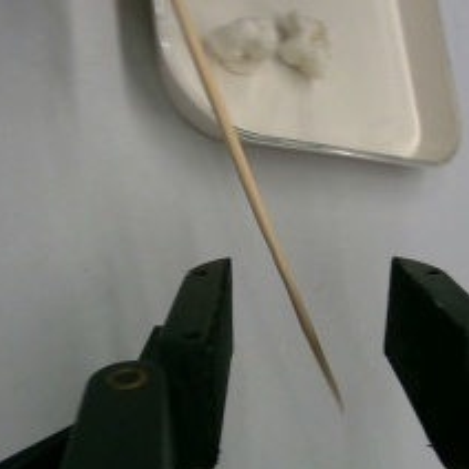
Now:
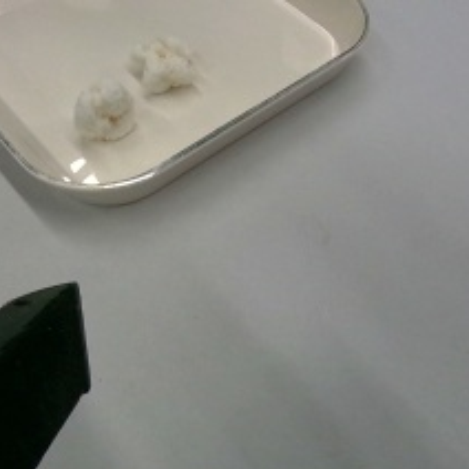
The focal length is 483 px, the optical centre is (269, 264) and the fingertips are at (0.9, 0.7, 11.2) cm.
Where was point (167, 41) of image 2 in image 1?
[326, 32]
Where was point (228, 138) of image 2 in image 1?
[309, 151]
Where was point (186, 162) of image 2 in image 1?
[272, 146]
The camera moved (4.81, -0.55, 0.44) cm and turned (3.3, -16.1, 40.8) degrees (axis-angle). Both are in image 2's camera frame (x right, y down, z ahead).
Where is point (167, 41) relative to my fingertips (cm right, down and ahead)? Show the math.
In image 1: (326, 32)
Lens distortion: small
With the camera's turn undone = (326, 32) rotated by (-3.3, 16.1, -40.8) degrees = (295, 31)
Disparity in x = 295 - 167 = 128 px
Pixels from centre = 295 - 269 = 26 px
Depth = (focal length * move right - pixels from centre * move ahead) / disparity = (483 * 4.81 - 26 * 0.44) / 128 = (2323.23 - 11.44) / 128 = 2311.79 / 128 = 18.1 cm
Right of the camera = (x - centre x) * depth / focal length = (167 - 269) * 18.1 / 483 = -3.8 cm
Down from the camera = (y - centre y) * depth / focal length = (41 - 264) * 18.1 / 483 = -8.4 cm
Offset = (right, down, depth) - fingertips = (-3.8, -8.4, 18.1) - (0.9, 0.7, 11.2) = (-4.7, -9.1, 6.9) cm
Between the fingers? no
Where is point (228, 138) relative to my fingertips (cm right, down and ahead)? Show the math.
In image 1: (309, 151)
Lens distortion: small
With the camera's turn undone = (309, 151) rotated by (-3.3, 16.1, -40.8) degrees = (360, 128)
Disparity in x = 360 - 228 = 132 px
Pixels from centre = 360 - 269 = 91 px
Depth = (focal length * move right - pixels from centre * move ahead) / disparity = (483 * 4.81 - 91 * 0.44) / 132 = (2323.23 - 40.04) / 132 = 2283.19 / 132 = 17.3 cm
Right of the camera = (x - centre x) * depth / focal length = (228 - 269) * 17.3 / 483 = -1.5 cm
Down from the camera = (y - centre y) * depth / focal length = (138 - 264) * 17.3 / 483 = -4.5 cm
Offset = (right, down, depth) - fingertips = (-1.5, -4.5, 17.3) - (0.9, 0.7, 11.2) = (-2.4, -5.2, 6.1) cm
Between the fingers? no
